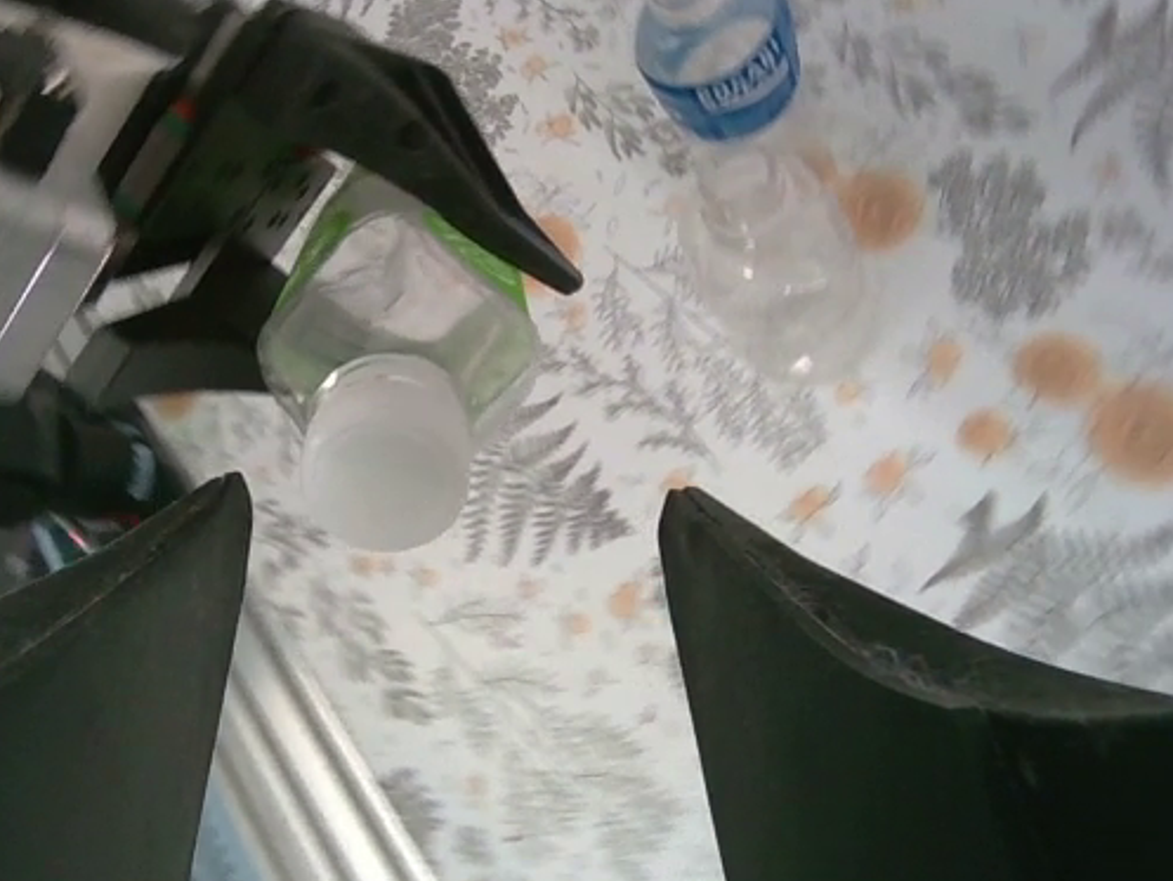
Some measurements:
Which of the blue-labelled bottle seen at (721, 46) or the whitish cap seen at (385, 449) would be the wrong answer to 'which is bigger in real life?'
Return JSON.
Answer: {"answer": "the whitish cap"}
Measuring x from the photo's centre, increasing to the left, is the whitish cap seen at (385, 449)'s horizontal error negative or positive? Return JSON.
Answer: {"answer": "positive"}
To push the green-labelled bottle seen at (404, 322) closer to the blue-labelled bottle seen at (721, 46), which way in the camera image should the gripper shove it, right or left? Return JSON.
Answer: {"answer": "right"}
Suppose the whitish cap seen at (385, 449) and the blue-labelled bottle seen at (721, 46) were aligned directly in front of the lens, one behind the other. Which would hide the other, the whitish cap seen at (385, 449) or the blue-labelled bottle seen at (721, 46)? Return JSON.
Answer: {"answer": "the whitish cap"}
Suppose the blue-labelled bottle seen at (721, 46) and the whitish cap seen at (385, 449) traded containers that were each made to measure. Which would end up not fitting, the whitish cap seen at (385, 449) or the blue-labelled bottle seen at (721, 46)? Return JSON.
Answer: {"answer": "the blue-labelled bottle"}
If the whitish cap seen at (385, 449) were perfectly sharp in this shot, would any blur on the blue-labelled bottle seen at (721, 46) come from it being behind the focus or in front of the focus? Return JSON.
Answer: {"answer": "behind the focus"}
